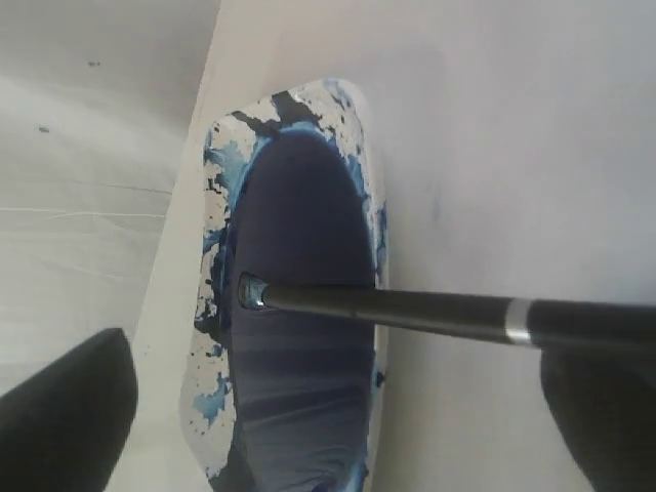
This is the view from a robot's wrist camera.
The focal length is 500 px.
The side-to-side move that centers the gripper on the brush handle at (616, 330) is 47 millimeters right.
